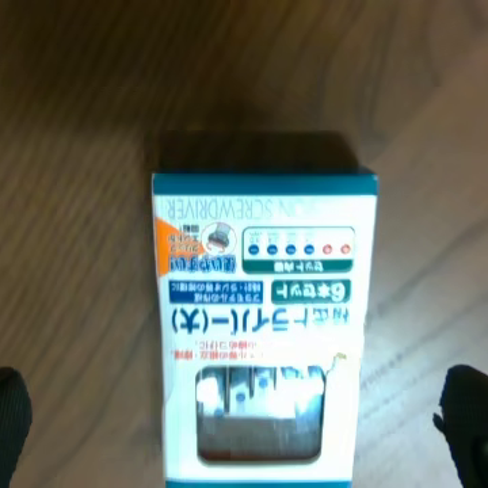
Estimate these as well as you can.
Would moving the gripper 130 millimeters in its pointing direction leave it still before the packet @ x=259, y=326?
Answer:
No.
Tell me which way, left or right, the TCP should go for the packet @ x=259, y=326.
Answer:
Right.
